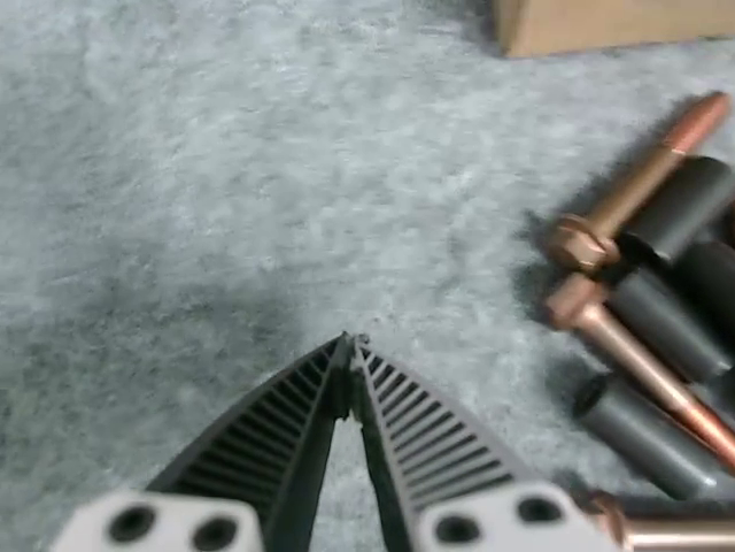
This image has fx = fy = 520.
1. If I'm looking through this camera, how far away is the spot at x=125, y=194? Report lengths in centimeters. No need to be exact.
The depth of the spot at x=125, y=194 is 18 cm.
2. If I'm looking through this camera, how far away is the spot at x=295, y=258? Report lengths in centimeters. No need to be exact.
The depth of the spot at x=295, y=258 is 17 cm.
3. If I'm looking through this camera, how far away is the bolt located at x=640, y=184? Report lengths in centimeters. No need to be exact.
The depth of the bolt located at x=640, y=184 is 16 cm.
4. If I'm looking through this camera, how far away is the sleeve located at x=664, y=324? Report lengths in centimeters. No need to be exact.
The depth of the sleeve located at x=664, y=324 is 15 cm.
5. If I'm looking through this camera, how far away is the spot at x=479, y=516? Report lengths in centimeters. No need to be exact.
The depth of the spot at x=479, y=516 is 7 cm.
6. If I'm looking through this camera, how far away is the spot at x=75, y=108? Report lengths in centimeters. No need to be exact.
The depth of the spot at x=75, y=108 is 18 cm.
